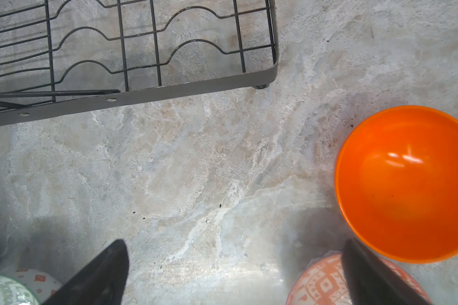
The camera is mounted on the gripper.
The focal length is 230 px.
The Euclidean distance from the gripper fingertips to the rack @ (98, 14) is 12 in.
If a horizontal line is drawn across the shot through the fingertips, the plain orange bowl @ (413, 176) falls above it.
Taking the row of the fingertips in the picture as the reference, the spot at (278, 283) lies below it.
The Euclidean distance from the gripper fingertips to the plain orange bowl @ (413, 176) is 8 in.
